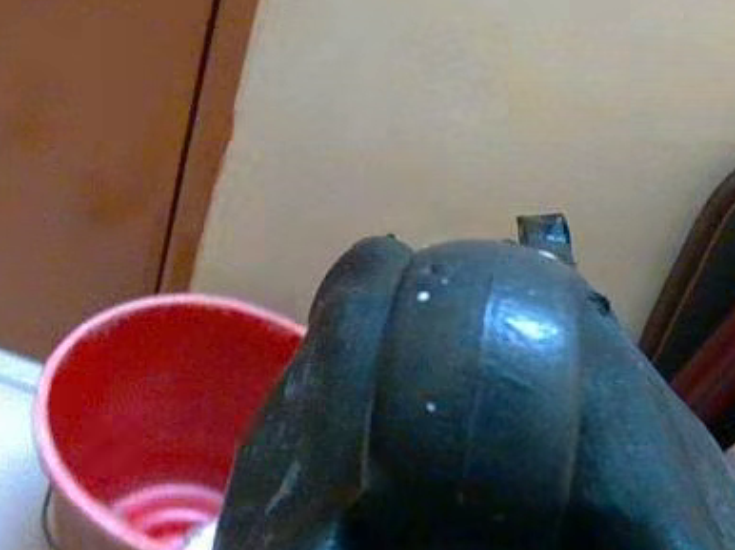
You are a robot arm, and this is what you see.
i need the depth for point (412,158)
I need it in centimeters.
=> 69.7
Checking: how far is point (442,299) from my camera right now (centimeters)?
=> 6.3
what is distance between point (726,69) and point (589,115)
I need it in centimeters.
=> 11.0
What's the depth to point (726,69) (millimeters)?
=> 592
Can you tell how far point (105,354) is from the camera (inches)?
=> 28.3
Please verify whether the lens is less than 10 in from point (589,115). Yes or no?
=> no
